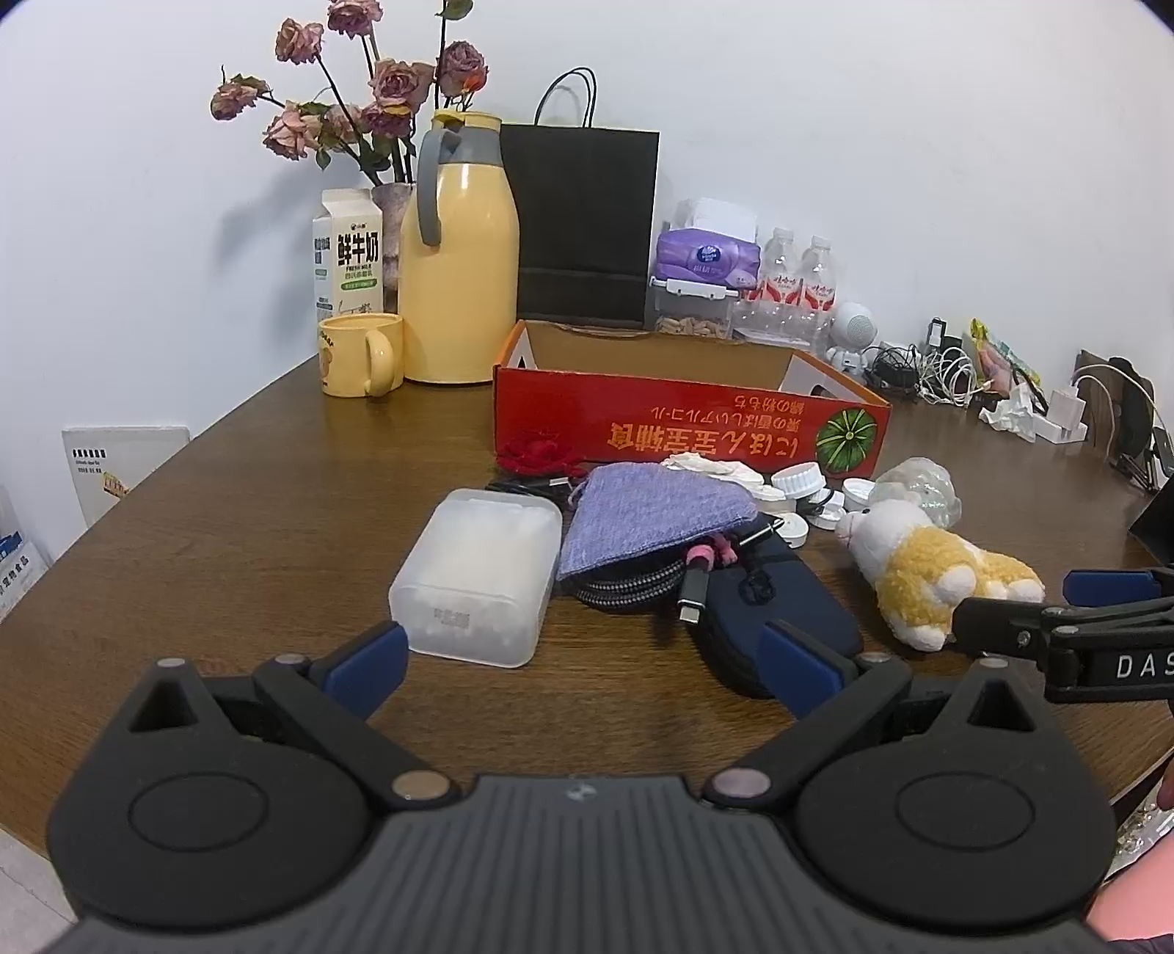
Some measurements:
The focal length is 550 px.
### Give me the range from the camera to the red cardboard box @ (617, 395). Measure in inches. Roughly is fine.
16 in

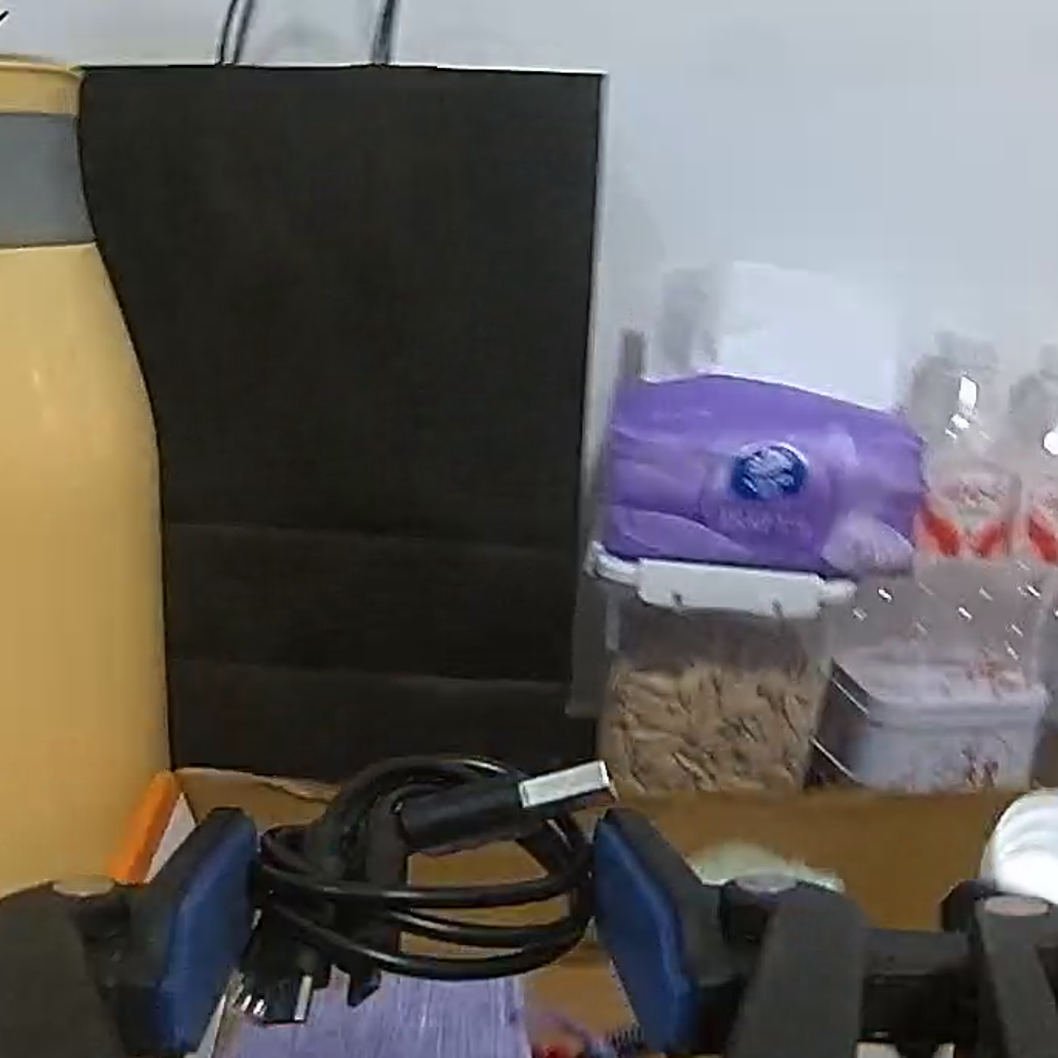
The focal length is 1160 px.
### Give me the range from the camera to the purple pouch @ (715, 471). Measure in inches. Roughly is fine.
19 in

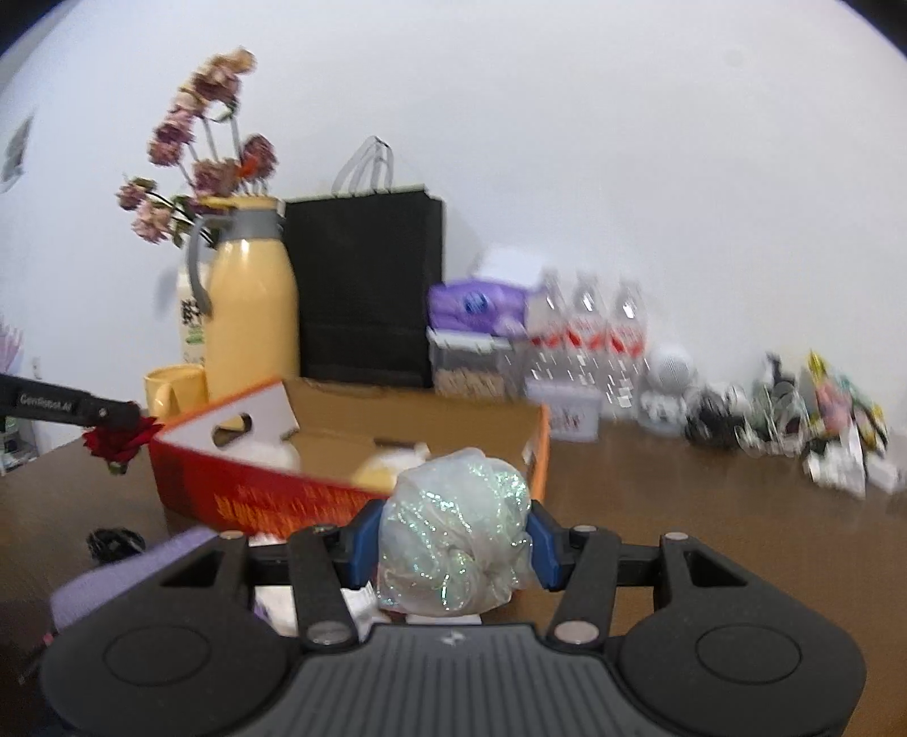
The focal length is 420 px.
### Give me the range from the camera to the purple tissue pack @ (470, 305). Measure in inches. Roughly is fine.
21 in

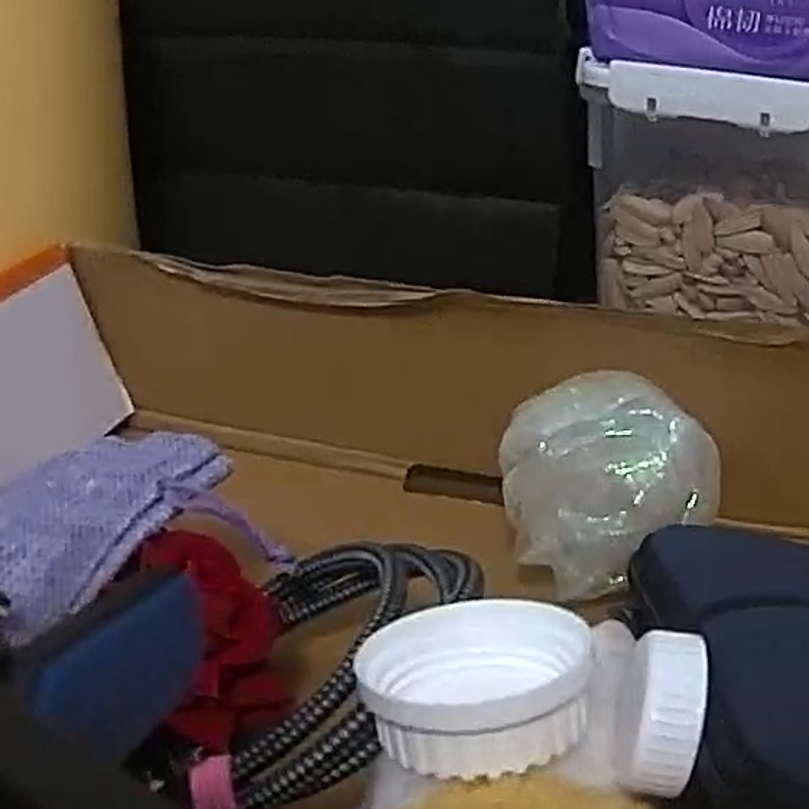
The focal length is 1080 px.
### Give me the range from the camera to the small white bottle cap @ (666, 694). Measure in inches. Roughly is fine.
7 in

